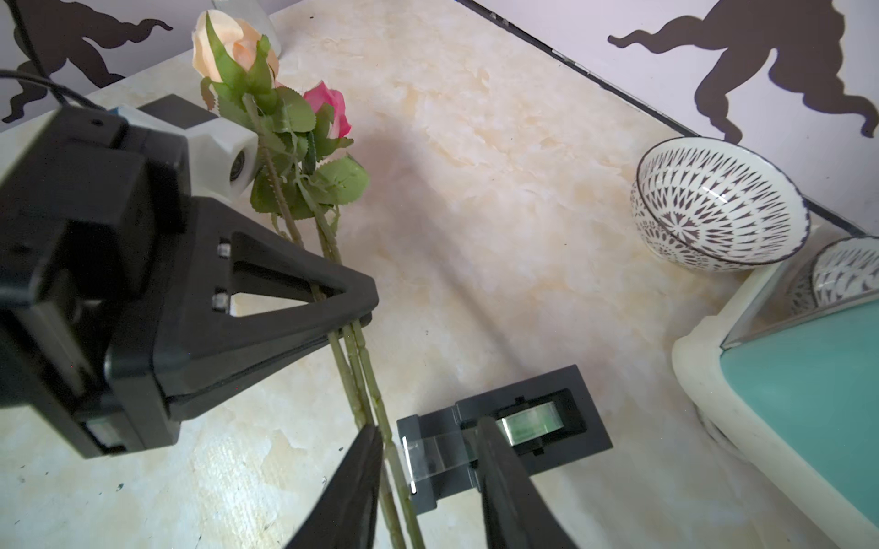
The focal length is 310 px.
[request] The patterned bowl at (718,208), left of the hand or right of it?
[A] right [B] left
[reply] [A]
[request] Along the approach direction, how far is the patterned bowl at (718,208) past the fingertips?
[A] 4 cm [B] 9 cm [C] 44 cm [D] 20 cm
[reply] [D]
